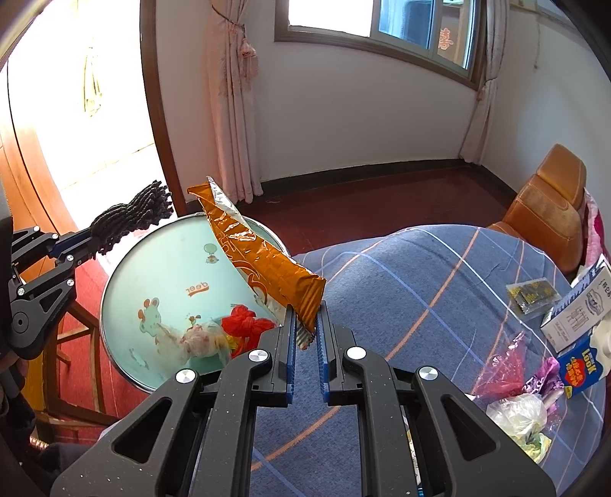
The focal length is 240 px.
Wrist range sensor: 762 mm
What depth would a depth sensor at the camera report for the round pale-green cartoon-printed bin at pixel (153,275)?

roughly 10.8 inches

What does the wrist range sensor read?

The wrist range sensor reads 762 mm.

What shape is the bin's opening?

The bin's opening is round.

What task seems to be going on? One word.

Cleaning

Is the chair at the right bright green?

No, the chair at the right is brown.

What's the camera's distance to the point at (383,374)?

roughly 2.6 inches

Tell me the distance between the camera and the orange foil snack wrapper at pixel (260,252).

roughly 5.1 inches

